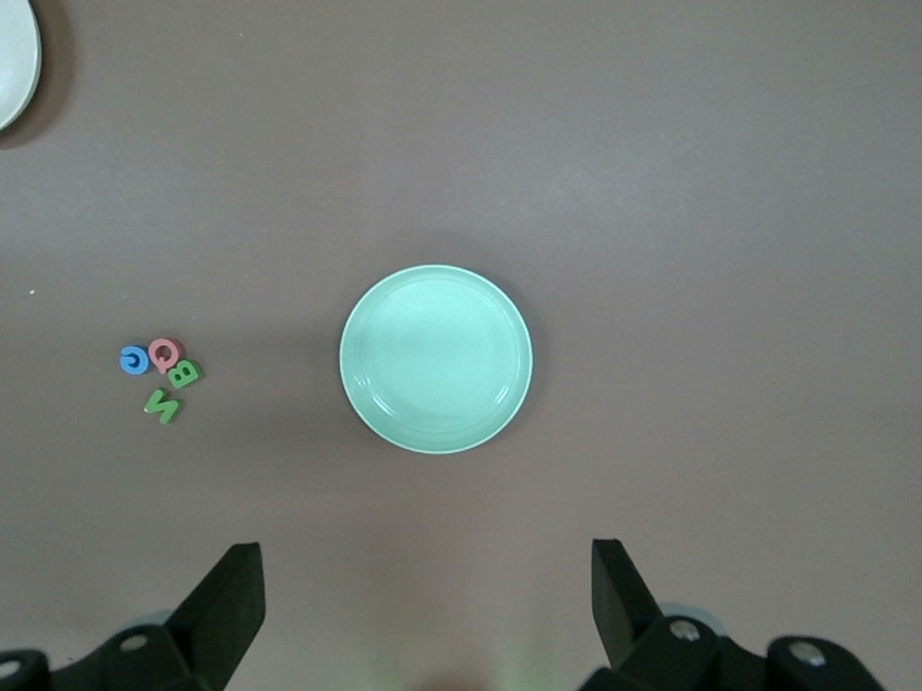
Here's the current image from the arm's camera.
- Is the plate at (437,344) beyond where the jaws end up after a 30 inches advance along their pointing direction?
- No.
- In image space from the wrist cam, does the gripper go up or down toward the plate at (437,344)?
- To point straight at the plate at (437,344), the robot's hand shifts in its camera picture up.
